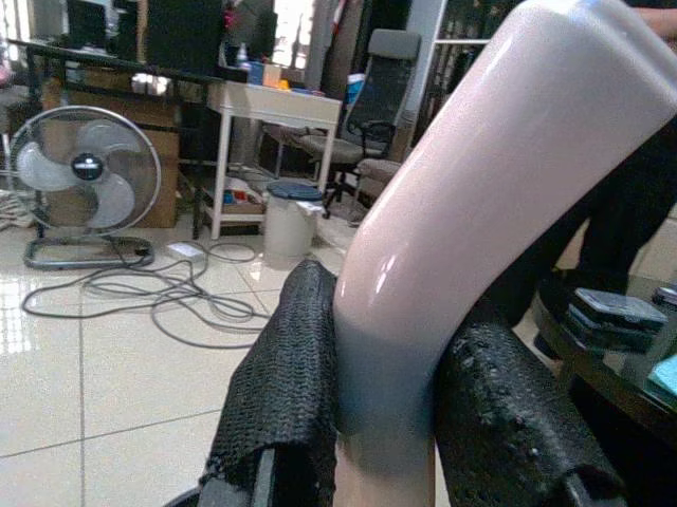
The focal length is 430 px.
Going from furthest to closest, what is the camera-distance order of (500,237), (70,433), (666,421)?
1. (70,433)
2. (666,421)
3. (500,237)

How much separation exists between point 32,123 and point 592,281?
165.5 centimetres

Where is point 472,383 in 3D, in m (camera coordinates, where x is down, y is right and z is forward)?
(0.019, 0.019, 0.061)

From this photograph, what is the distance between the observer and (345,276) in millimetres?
74

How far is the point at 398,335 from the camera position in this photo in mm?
68

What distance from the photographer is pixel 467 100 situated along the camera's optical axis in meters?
0.065

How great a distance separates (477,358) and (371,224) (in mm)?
27

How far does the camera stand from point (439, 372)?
71mm

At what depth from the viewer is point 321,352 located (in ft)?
0.211

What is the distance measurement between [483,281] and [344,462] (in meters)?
0.045

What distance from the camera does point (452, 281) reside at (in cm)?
6.5

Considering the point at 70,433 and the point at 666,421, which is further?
the point at 70,433

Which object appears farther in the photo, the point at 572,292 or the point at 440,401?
the point at 572,292

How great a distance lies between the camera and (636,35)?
2.36 inches

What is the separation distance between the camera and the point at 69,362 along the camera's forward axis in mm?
965

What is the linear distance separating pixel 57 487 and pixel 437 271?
0.918 m

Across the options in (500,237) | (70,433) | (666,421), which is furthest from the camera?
(70,433)

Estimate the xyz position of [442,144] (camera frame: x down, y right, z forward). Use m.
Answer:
(-0.016, 0.016, 0.066)

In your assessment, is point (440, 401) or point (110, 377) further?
point (110, 377)

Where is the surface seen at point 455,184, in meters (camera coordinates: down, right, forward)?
(-0.010, 0.018, 0.063)

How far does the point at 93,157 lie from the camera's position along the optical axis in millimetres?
1347
